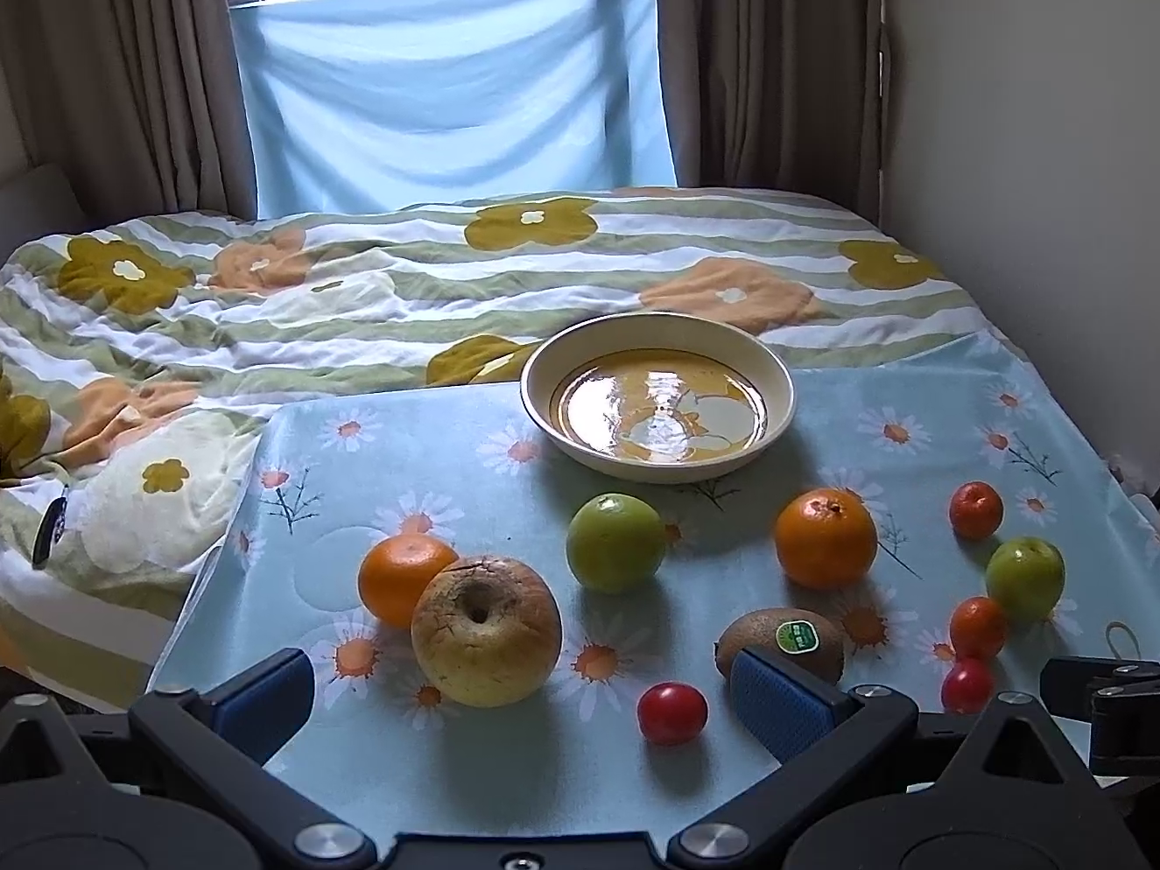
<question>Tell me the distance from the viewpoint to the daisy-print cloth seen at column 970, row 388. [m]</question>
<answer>0.47 meters</answer>
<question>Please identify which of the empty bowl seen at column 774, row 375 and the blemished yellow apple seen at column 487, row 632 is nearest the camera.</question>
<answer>the blemished yellow apple</answer>
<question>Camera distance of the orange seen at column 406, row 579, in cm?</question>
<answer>33 centimeters</answer>
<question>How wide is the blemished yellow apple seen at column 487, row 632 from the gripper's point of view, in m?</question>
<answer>0.07 meters</answer>
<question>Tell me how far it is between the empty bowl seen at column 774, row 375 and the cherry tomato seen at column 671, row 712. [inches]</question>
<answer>11 inches</answer>
